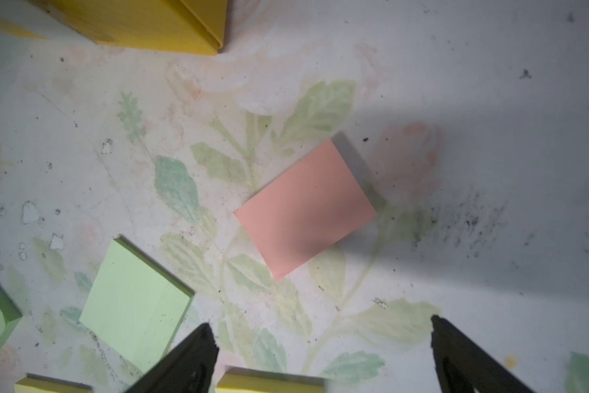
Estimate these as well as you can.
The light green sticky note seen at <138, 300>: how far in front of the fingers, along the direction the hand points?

5.8 cm.

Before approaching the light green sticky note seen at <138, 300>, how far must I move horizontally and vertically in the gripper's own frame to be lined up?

Left 14.4 cm and down 5.0 cm.

